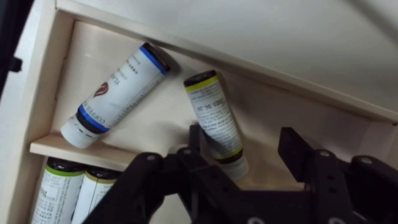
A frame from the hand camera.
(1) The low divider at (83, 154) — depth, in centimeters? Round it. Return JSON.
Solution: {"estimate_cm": 14}
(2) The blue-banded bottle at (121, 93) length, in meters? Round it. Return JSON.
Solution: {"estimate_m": 0.08}
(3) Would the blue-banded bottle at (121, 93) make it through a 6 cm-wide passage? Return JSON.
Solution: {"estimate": true}
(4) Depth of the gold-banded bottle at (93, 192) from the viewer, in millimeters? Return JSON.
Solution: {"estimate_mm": 150}
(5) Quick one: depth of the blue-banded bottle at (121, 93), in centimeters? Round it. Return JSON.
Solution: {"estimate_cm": 14}
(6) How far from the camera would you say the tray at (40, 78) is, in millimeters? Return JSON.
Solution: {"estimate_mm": 130}
